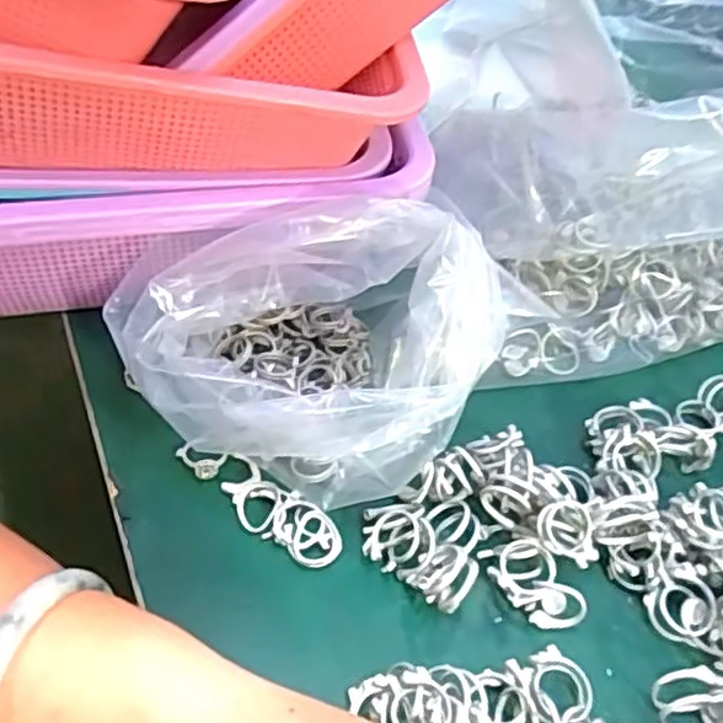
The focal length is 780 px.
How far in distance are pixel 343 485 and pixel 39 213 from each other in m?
0.18

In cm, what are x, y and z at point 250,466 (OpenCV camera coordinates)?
(-5.1, 4.8, 35.8)

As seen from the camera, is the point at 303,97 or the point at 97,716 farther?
the point at 303,97

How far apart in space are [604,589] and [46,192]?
29.8 centimetres

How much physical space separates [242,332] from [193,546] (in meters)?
0.11

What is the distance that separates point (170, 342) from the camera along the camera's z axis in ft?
1.12

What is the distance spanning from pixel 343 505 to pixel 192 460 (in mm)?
72

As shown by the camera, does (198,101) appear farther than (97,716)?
Yes

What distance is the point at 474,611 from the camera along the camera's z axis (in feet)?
1.09

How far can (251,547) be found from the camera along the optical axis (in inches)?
13.19

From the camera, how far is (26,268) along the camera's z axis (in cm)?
35.7

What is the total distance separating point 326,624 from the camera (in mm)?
320

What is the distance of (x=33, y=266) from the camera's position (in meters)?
0.36

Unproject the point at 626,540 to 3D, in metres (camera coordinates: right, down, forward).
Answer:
(0.113, 0.077, 0.343)

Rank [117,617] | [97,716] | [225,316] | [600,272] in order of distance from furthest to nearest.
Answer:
[600,272] > [225,316] > [117,617] > [97,716]

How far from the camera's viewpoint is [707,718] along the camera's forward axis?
0.31 metres

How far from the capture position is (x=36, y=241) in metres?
0.34

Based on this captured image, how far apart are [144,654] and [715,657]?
223 millimetres

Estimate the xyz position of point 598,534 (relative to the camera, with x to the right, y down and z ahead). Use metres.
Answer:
(0.102, 0.074, 0.344)

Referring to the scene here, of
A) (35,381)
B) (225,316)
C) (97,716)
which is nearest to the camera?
(97,716)

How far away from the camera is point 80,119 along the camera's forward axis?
0.33 m

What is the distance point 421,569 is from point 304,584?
4.9 centimetres

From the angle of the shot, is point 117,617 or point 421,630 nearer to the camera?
point 117,617
